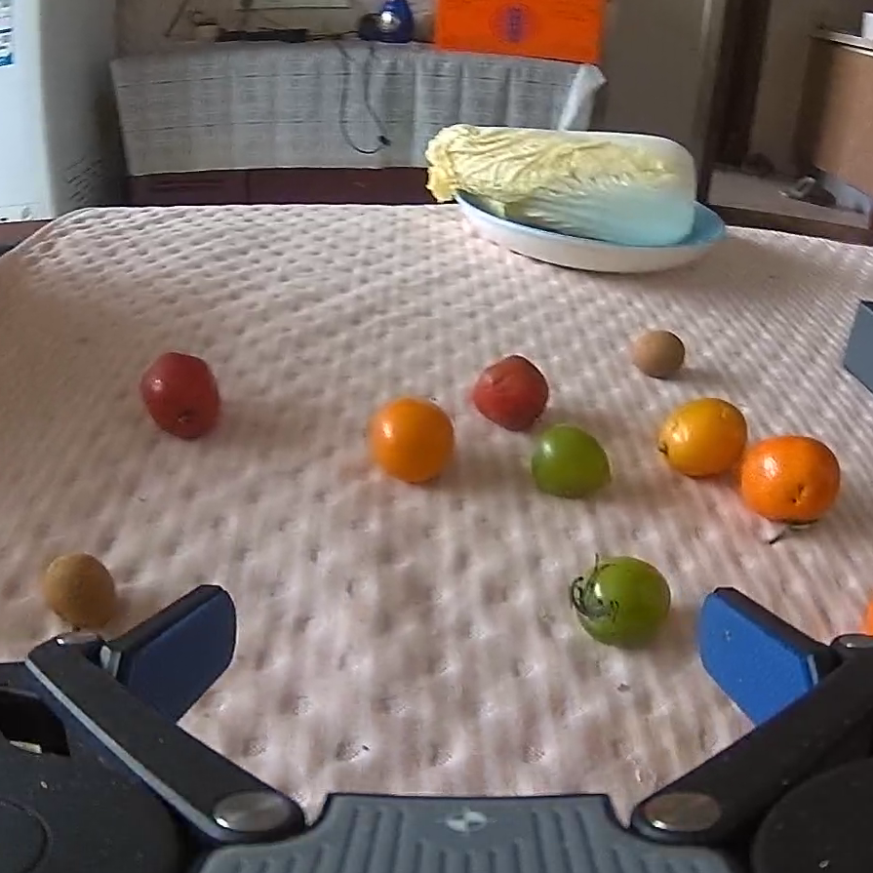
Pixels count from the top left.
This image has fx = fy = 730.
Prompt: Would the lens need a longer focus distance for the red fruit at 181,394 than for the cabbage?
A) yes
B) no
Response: B)

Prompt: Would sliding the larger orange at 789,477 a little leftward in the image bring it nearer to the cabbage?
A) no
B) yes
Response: B)

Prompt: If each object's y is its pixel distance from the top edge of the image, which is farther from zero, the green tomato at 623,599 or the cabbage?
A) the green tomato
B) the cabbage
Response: A)

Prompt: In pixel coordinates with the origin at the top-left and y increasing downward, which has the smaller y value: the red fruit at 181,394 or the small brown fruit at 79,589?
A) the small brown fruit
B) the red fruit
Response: B)

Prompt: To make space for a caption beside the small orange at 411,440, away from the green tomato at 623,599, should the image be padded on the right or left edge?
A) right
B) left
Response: B)

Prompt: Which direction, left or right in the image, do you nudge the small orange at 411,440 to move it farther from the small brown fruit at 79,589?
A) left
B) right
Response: B)

